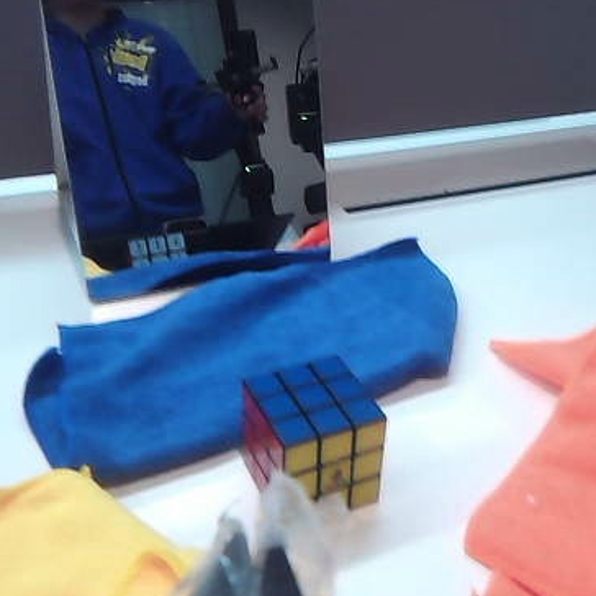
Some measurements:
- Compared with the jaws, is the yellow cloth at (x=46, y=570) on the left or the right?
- The yellow cloth at (x=46, y=570)? left.
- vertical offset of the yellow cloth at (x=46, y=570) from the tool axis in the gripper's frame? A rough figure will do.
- Move the gripper 8 in down.
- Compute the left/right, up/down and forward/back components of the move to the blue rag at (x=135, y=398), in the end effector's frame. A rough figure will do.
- Go 4 in left, 8 in down and 11 in forward.
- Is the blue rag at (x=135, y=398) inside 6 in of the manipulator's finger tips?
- no
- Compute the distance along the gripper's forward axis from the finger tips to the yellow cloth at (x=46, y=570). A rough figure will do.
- Around 6 in to go.
